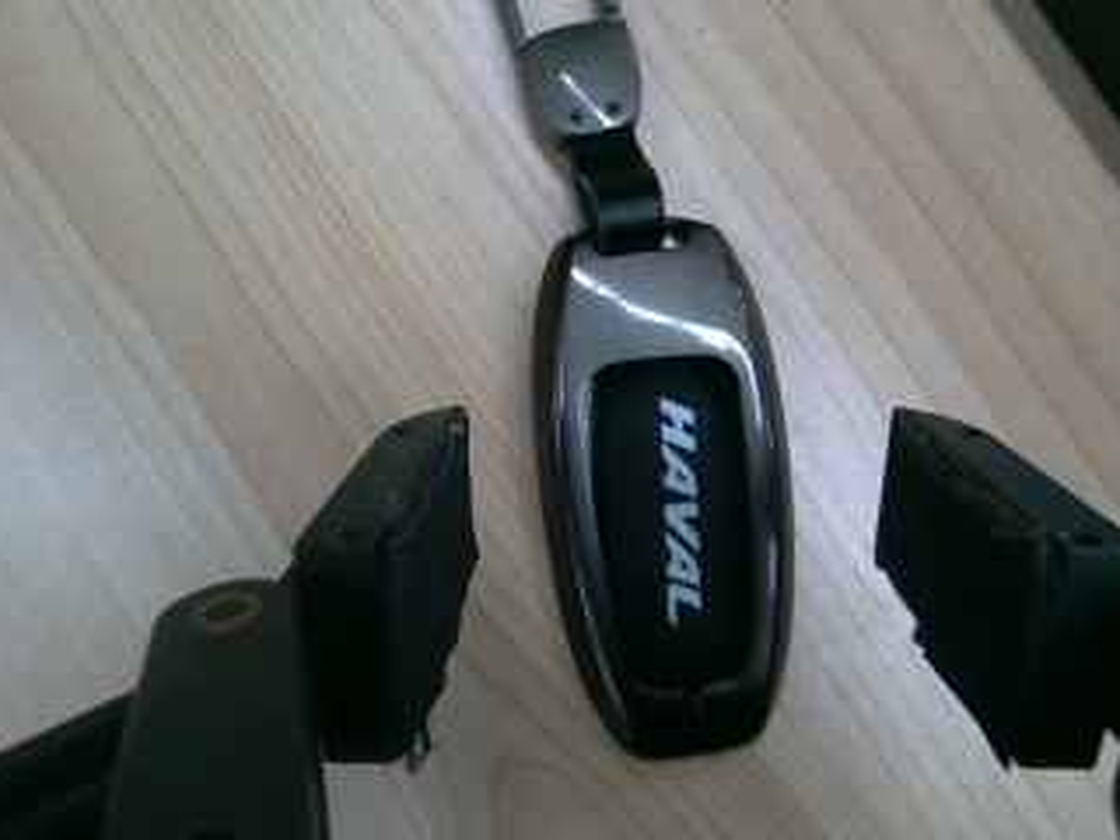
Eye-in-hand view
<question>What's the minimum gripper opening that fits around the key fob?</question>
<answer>Around 1.6 in, I'd say.</answer>
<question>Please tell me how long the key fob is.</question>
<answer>3.2 in or so.</answer>
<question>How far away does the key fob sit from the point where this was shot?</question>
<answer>Estimated at 4.8 in.</answer>
